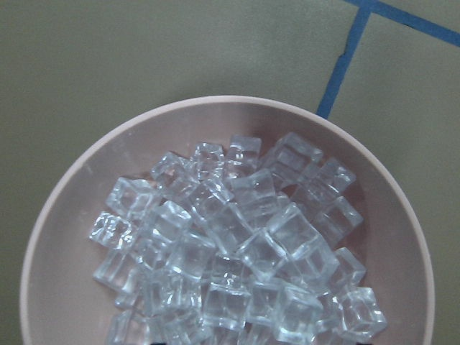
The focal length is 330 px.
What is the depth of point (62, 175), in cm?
26.1
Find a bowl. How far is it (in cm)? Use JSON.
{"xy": [66, 308], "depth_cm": 19.0}
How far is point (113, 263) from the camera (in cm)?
21.3
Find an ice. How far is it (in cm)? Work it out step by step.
Pixel: (131, 197)
Edge pixels: (116, 212), (147, 181)
Apparent span = √((147 − 116)² + (212 − 181)²) = 44 px
Actual span ≈ 2.7 cm
Distance = focal length × actual span ÷ apparent span = 330 × 2.7 ÷ 44 = 20.3 cm
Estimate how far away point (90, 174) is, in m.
0.176
